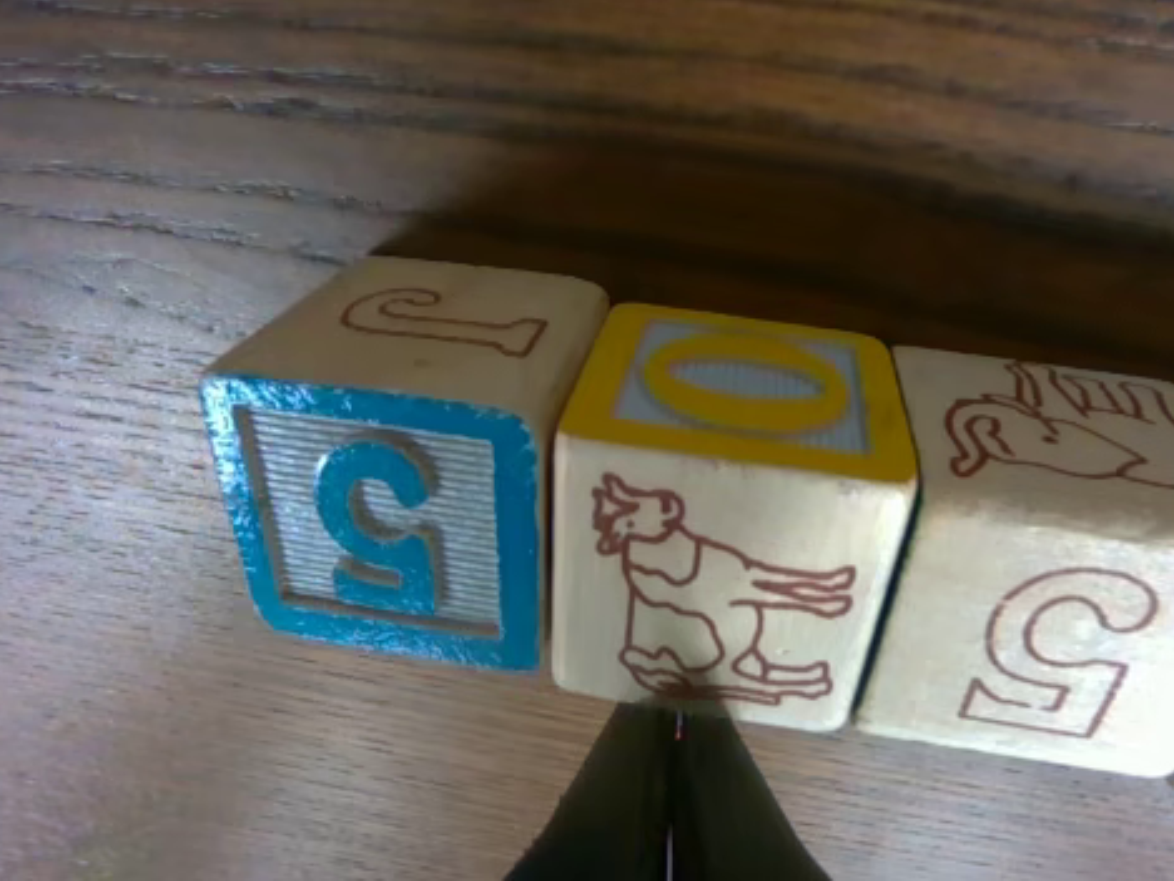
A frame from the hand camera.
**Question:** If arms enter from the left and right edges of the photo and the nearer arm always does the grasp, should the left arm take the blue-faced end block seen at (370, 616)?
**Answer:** Yes

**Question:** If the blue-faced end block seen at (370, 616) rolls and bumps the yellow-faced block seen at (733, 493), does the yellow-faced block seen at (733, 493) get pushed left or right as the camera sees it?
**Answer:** Right

